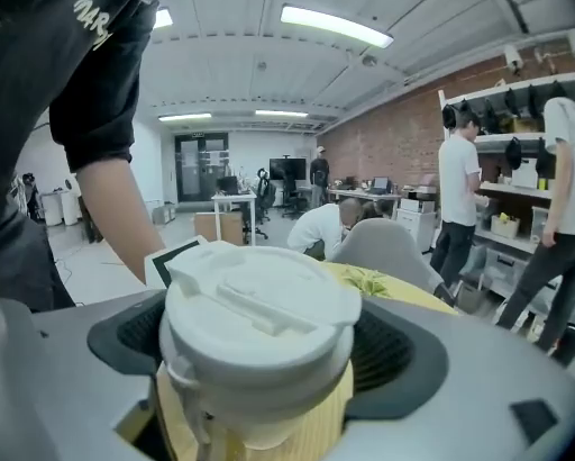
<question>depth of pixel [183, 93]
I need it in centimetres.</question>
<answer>237.9 centimetres.</answer>
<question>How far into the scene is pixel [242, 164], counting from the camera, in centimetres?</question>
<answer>474.1 centimetres.</answer>
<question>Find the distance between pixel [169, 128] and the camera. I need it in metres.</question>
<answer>3.730 metres.</answer>
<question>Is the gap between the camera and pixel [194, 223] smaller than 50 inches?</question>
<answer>No.</answer>
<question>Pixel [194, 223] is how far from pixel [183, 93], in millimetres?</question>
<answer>2761 millimetres.</answer>
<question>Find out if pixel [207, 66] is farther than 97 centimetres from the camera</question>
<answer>Yes.</answer>
